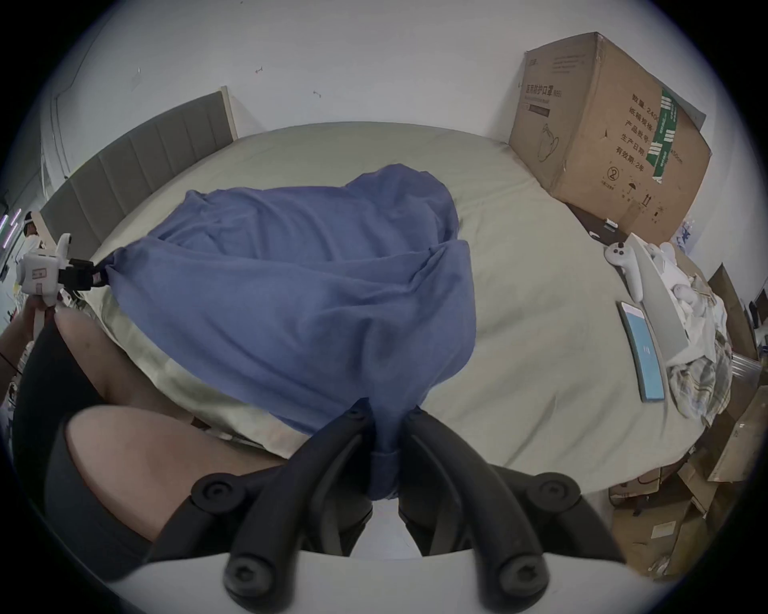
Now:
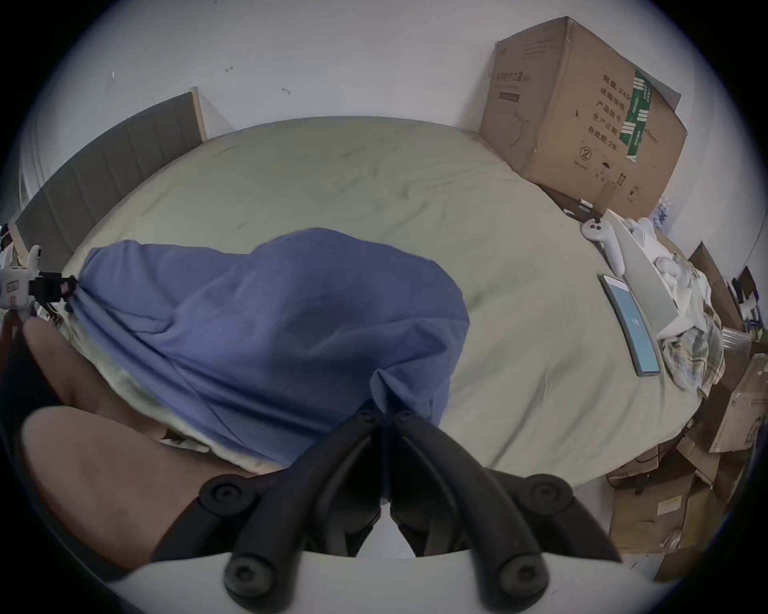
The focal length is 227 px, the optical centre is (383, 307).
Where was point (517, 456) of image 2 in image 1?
[521, 468]
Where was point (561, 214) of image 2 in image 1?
[586, 236]
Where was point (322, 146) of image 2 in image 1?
[356, 154]
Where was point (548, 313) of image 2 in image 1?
[564, 338]
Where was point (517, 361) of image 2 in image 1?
[531, 383]
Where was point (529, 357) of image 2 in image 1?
[542, 380]
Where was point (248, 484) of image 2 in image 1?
on the gripper
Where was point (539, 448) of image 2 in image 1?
[542, 463]
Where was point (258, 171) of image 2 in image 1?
[293, 176]
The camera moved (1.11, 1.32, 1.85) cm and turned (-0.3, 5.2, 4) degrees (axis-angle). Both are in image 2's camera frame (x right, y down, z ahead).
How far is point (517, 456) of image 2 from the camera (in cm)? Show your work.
Same point in image 1: (521, 468)
Lens distortion: too large to triangulate
Depth ≈ 11.2 cm
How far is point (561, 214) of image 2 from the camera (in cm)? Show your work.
Same point in image 1: (586, 236)
Lens distortion: too large to triangulate
Depth ≈ 34.3 cm
